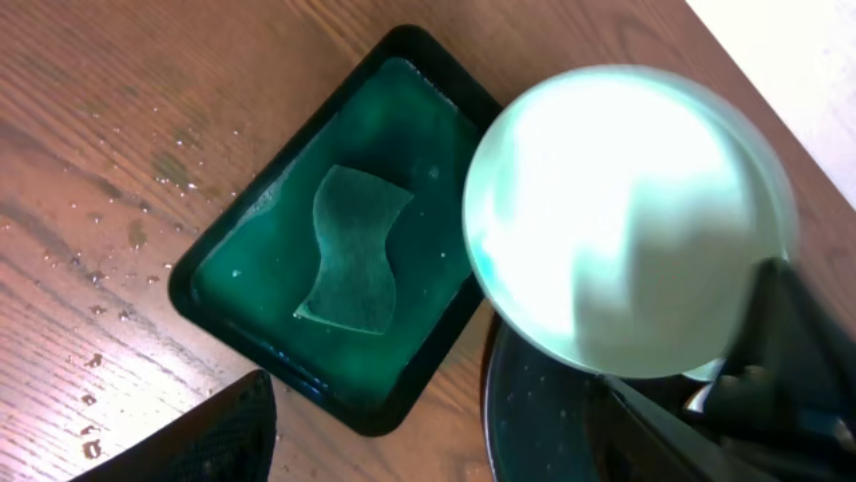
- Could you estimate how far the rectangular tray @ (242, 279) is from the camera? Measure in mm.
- 314 millimetres.
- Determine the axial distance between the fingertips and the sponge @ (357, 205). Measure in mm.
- 236 millimetres.
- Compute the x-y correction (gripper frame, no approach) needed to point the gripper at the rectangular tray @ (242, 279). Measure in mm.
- 136 millimetres to the left, then 90 millimetres down.
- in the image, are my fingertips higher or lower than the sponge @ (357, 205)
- Lower.
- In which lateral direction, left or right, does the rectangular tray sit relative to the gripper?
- Left.
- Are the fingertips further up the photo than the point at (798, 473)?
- Yes.
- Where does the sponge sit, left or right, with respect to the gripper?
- Left.
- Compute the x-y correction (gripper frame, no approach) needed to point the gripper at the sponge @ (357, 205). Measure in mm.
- 55 millimetres to the left, then 48 millimetres down.
